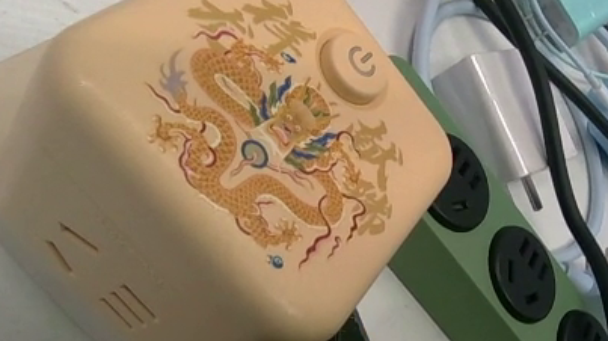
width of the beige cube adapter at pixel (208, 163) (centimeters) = 5.9
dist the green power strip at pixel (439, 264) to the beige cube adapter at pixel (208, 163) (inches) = 5.2
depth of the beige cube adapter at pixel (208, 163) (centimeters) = 8.5
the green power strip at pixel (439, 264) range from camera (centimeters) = 20.5
